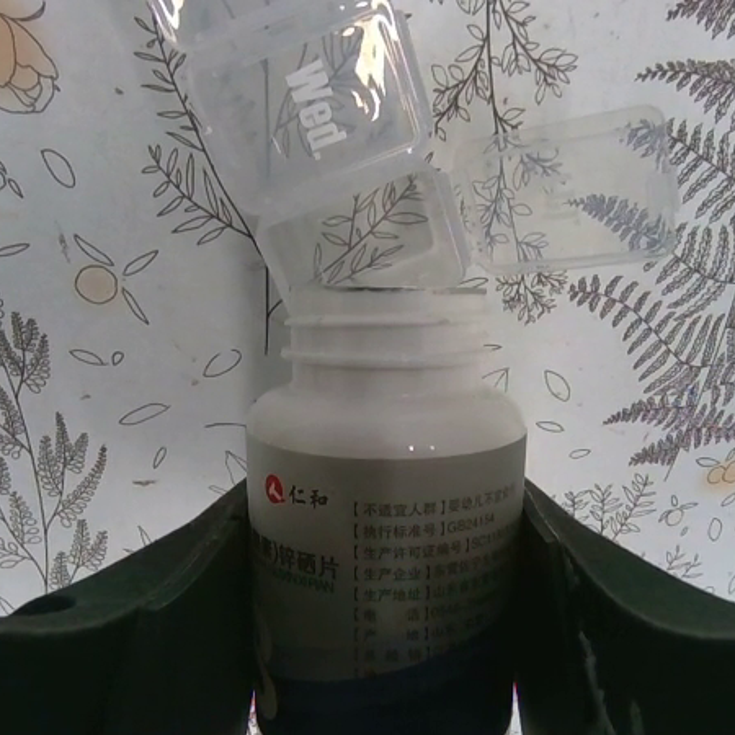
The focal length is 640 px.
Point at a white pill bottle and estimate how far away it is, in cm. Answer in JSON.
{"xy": [387, 453], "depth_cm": 9.4}
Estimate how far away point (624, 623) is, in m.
0.066
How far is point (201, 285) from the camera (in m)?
0.149
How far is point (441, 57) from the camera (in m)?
0.134
